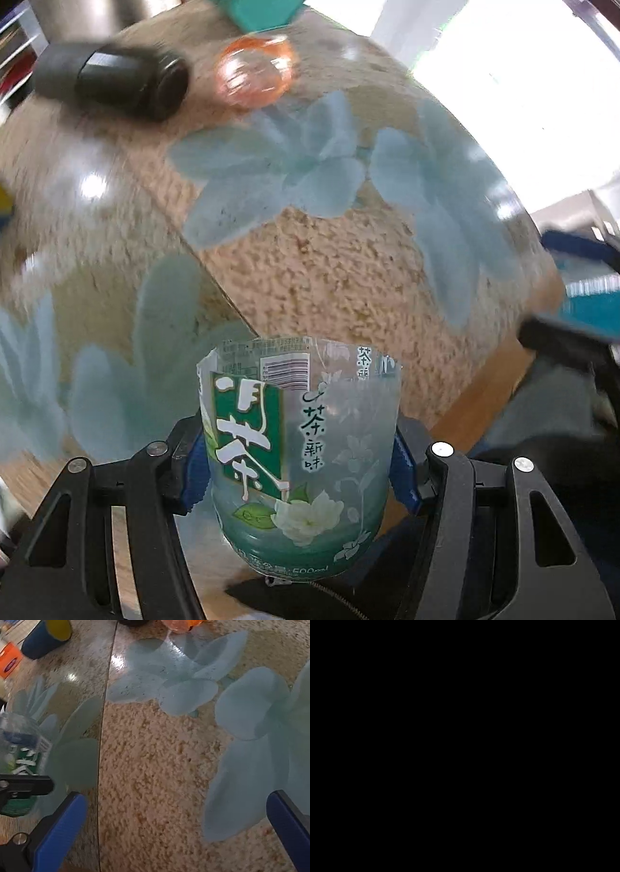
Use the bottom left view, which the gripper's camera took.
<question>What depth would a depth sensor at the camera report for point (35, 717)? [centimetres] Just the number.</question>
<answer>35.6</answer>
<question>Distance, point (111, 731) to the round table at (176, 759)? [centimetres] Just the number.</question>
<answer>9.7</answer>
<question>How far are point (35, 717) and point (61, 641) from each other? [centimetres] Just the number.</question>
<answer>15.9</answer>
